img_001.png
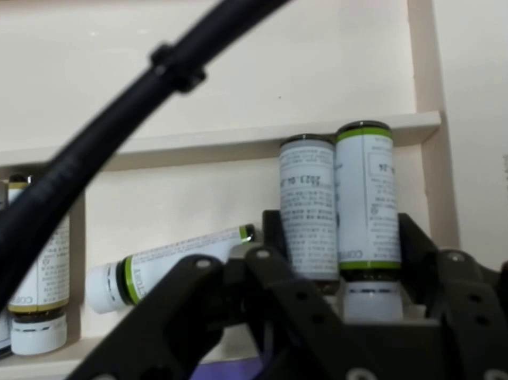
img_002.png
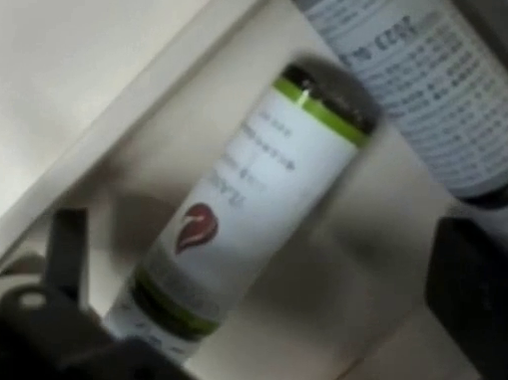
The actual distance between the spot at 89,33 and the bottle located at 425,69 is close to 7.3 cm.
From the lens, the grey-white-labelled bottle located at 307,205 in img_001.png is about 15.8 cm away.
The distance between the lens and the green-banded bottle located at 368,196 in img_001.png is 15.5 cm.
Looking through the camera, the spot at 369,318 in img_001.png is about 14.7 cm away.
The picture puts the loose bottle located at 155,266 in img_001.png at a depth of 17.9 cm.
